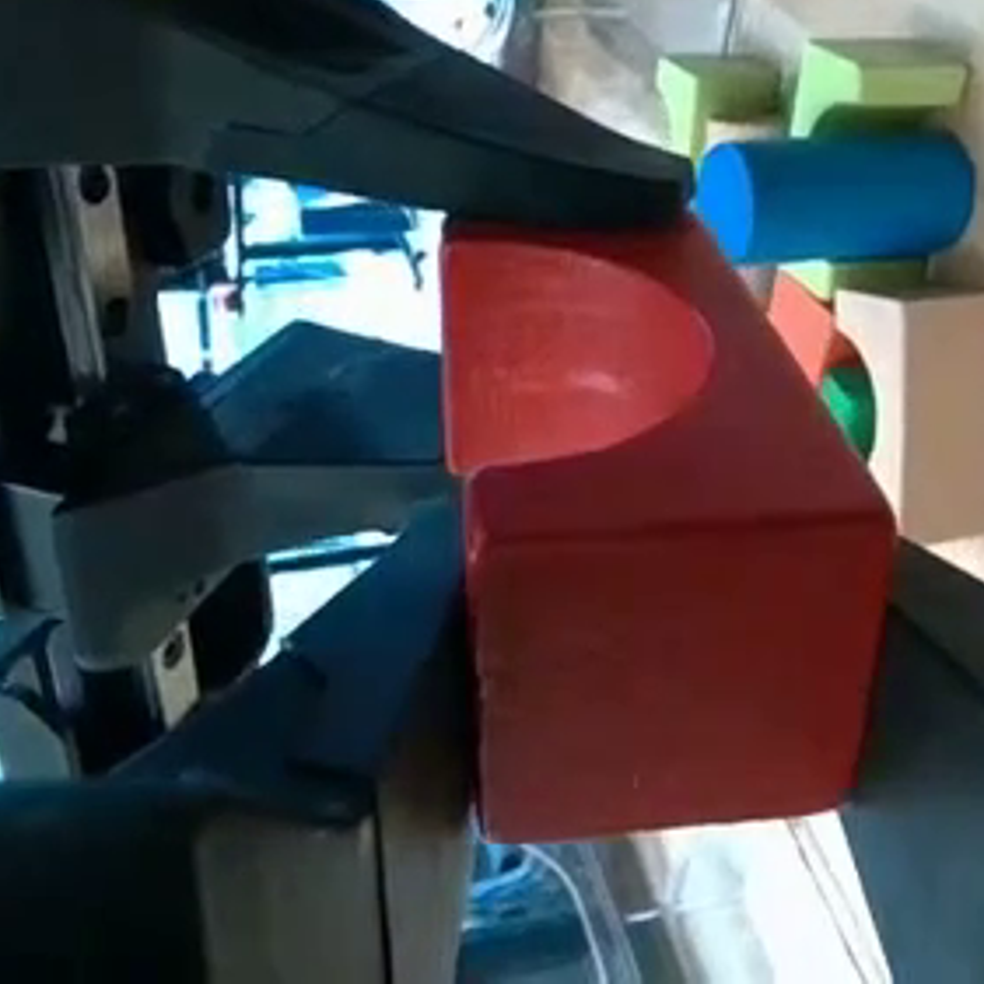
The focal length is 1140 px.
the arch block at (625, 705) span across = 2.9 cm.
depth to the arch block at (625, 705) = 8.1 cm.
